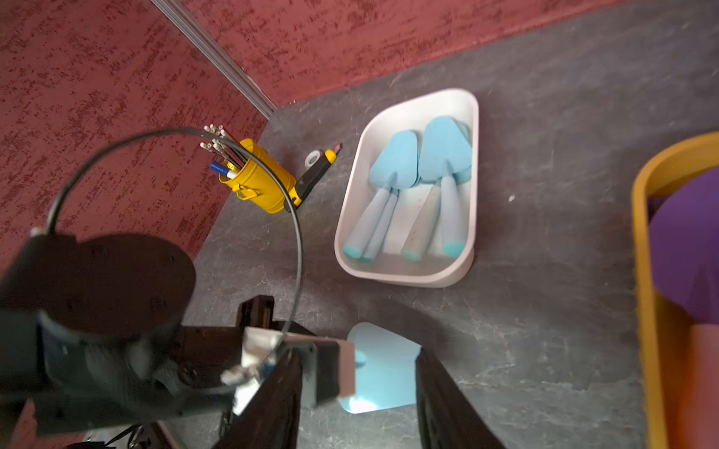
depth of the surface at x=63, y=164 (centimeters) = 49
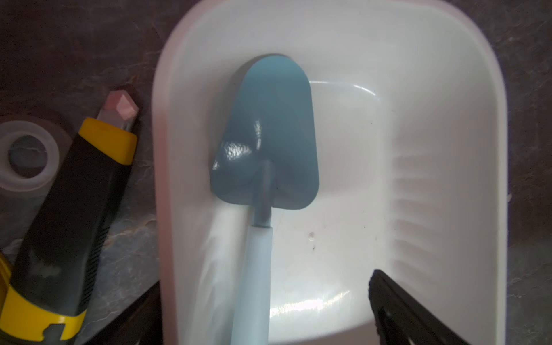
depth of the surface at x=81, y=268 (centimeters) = 12
